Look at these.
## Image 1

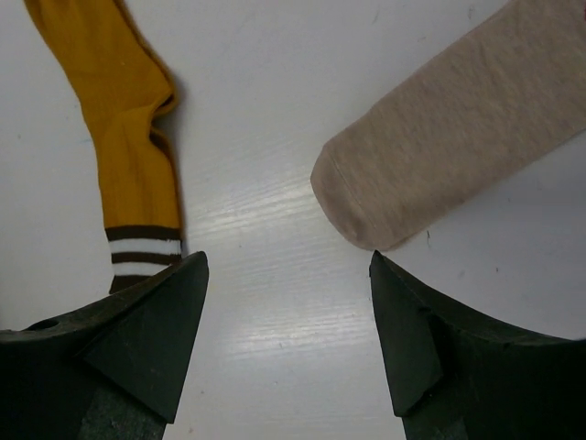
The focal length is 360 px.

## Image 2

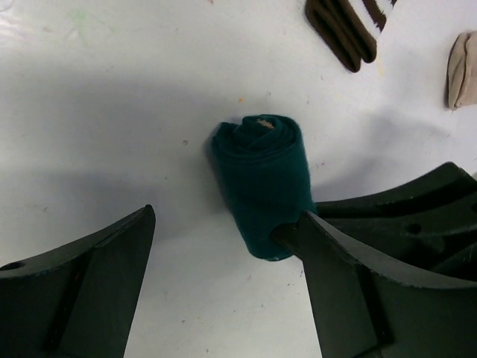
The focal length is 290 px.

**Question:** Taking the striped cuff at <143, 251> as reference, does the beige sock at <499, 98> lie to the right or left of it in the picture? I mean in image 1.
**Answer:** right

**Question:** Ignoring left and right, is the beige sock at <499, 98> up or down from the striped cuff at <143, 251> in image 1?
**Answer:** up

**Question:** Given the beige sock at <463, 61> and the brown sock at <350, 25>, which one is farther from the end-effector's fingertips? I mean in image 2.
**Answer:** the beige sock

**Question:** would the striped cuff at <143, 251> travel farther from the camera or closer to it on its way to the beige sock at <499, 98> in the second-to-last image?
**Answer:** closer

